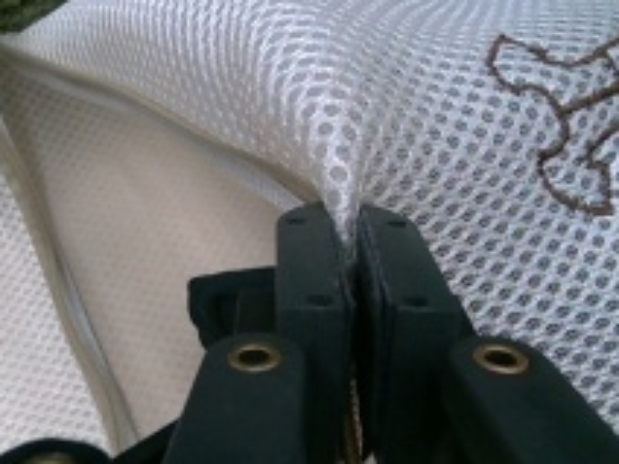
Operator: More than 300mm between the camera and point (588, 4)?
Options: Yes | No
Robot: No
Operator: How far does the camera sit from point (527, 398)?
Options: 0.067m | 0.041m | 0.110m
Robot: 0.067m
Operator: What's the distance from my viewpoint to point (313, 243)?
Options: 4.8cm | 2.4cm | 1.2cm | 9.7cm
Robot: 9.7cm
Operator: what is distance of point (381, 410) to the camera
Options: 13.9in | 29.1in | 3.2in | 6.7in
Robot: 3.2in
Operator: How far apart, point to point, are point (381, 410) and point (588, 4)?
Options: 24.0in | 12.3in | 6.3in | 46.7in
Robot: 6.3in
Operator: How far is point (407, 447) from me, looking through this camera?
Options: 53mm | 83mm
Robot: 83mm
